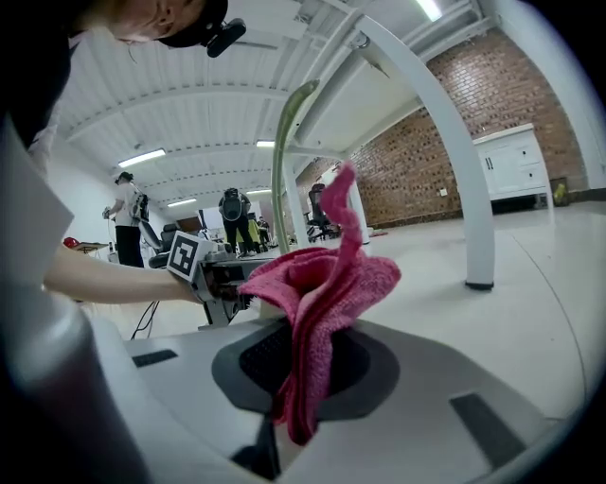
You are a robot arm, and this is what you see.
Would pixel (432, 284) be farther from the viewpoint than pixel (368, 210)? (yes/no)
No.
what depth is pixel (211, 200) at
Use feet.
18.0 feet.
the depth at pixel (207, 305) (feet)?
0.6 feet.
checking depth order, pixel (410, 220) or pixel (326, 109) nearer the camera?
Pixel (326, 109).
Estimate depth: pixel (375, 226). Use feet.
8.9 feet.
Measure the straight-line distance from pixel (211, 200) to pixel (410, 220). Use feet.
22.9 feet.
